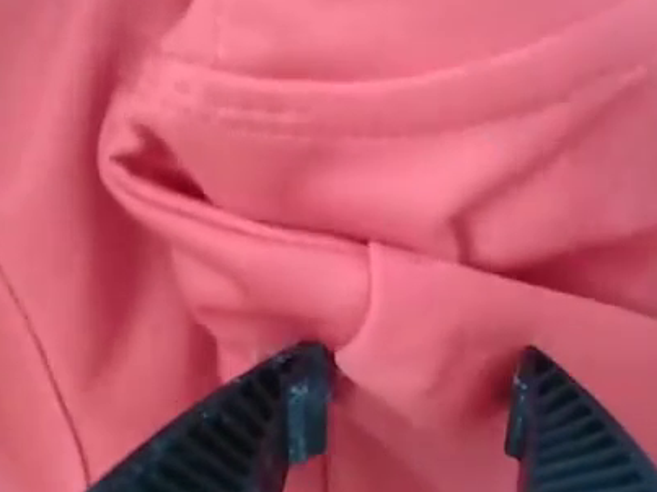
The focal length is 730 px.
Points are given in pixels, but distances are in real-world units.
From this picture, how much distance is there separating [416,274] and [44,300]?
6.2 cm

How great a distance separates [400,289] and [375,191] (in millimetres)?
17

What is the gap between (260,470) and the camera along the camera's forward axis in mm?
101

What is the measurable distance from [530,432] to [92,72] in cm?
8.8

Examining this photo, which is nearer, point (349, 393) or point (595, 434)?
point (595, 434)

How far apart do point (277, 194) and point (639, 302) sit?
0.070 metres

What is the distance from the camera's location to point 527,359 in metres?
0.121

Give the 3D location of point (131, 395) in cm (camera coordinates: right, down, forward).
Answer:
(-3.5, 2.6, 13.2)

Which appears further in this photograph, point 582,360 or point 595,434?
point 582,360

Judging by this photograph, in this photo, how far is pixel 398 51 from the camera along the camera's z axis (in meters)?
0.116

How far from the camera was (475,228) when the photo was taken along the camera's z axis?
124 millimetres

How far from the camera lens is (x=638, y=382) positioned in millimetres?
133

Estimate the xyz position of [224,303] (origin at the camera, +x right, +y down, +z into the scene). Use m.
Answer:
(-0.018, 0.010, 0.127)

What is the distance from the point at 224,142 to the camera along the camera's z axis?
0.378ft

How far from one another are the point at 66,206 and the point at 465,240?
66mm

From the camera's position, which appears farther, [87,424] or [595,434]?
[87,424]

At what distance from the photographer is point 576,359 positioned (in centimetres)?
13.0

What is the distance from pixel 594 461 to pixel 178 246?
0.237ft

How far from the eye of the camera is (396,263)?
122 millimetres

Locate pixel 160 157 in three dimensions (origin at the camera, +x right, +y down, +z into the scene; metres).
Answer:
(-0.027, -0.014, 0.122)

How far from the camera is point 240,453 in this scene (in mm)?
103
